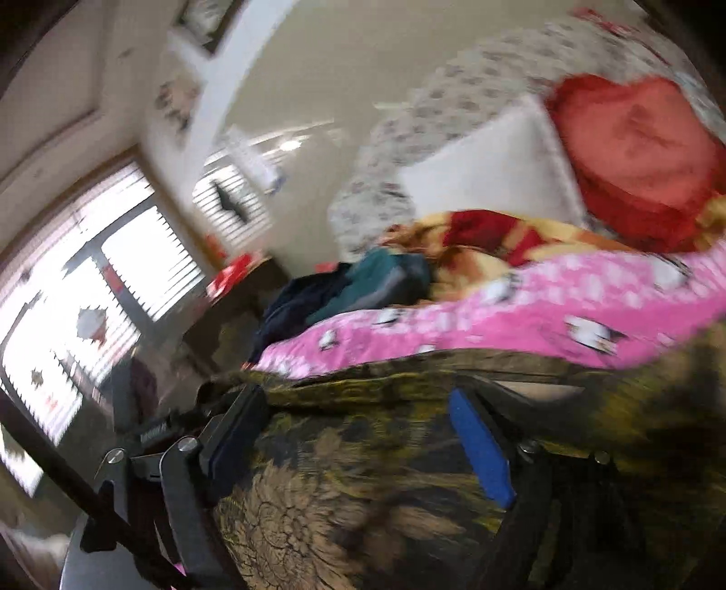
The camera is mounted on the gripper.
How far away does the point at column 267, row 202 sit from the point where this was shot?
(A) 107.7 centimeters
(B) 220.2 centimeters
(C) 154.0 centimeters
C
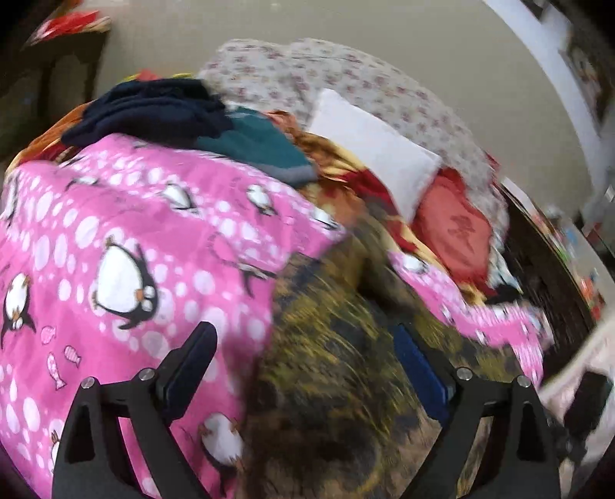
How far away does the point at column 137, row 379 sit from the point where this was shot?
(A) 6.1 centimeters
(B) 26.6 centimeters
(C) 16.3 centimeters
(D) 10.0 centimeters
A
